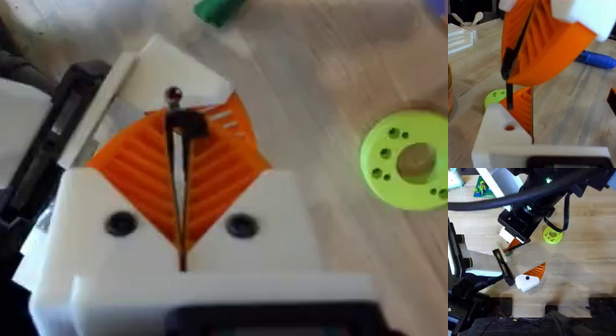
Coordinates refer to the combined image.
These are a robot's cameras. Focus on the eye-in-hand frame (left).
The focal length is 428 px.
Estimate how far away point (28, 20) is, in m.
0.427
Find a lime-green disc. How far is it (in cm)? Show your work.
Position in the image: (415, 158)
Edge pixels: (418, 110), (418, 210)
Size in the image = 210 - 110 = 100 px
Physical size: about 8.8 cm
Distance = focal length * physical size / size in the image = 428 * 8.8 / 100 = 37.7 cm
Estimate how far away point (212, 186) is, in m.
0.160
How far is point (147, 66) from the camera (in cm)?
22.4
